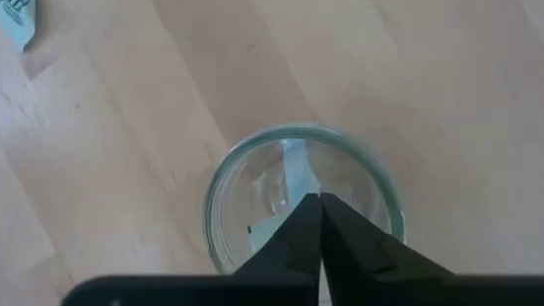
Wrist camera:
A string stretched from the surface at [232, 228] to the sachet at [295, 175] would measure four centimetres.
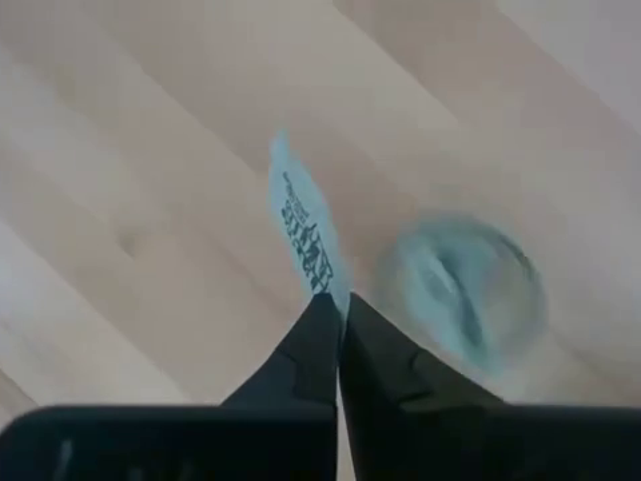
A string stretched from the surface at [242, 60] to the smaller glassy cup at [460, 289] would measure seventeen centimetres.
